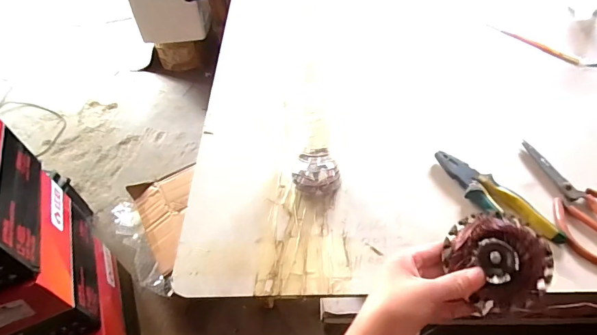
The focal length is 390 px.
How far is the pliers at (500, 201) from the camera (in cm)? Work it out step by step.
Edge pixels: (435, 153), (561, 243)
Actual size parallel to the image plane ≈ 21.5 cm
Apparent size = √((561 − 435)² + (243 − 153)²) = 155 px
Distance = focal length × actual size ÷ apparent size = 390 × 21.5 ÷ 155 = 54.1 cm
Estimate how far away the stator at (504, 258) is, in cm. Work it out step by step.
Edge pixels: (441, 260), (553, 260)
Actual size parallel to the image plane ≈ 10.0 cm
Apparent size = 553 − 441 = 112 px
Distance = focal length × actual size ÷ apparent size = 390 × 10.0 ÷ 112 = 34.8 cm
